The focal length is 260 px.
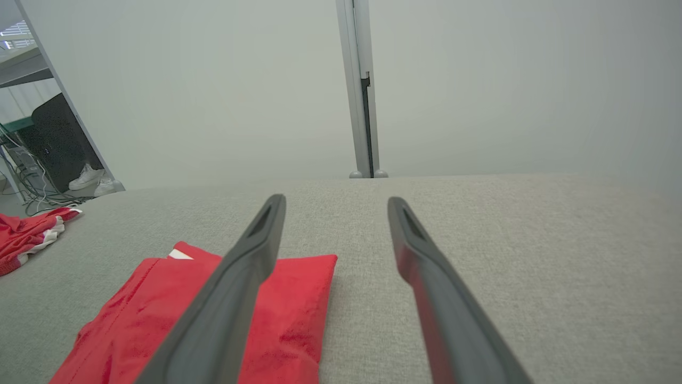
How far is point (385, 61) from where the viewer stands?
0.590 metres

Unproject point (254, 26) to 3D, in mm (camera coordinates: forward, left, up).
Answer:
(611, 198, 390)

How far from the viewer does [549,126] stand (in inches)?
22.68

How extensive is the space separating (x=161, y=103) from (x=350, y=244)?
31.64 inches

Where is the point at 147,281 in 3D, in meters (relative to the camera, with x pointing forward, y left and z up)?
(0.243, 0.182, -0.087)

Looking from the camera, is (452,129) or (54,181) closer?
(452,129)

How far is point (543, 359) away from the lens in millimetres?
167

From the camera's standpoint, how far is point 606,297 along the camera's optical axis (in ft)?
0.639

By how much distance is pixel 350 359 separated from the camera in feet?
0.609

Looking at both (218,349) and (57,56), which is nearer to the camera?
(218,349)

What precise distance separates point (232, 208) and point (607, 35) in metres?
0.767

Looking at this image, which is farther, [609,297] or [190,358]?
[609,297]

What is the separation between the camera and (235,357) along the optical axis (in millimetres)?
61

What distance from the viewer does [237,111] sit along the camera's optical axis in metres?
0.734

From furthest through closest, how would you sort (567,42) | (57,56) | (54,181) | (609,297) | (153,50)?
1. (54,181)
2. (57,56)
3. (153,50)
4. (567,42)
5. (609,297)

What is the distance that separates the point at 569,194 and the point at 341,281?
1.033 feet

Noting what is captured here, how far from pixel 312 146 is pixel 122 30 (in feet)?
2.003

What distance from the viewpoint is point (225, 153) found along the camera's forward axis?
81.7 centimetres

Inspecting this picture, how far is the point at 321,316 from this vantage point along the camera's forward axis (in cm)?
19.2

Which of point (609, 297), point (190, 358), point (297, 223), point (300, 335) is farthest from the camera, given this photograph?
point (297, 223)

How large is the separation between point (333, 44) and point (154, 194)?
19.94 inches

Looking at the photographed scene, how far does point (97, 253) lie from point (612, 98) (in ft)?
3.177

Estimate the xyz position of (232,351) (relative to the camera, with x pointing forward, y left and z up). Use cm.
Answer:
(5.9, 2.4, -3.7)
